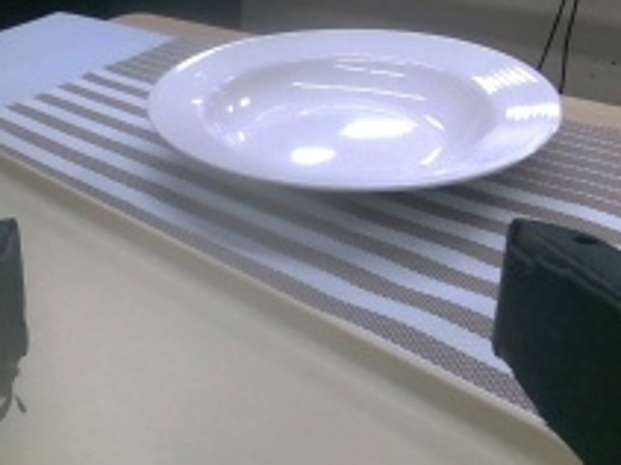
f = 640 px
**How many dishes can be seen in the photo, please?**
Just one dish.

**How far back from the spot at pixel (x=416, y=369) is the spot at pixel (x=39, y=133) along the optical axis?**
About 16.7 centimetres.

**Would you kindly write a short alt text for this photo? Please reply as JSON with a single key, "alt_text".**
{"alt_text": "A shiny, wide-rimmed white dish on a table, seen between two dark gripper fingers."}

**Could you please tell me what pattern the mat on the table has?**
The mat has alternating light and dark stripes.

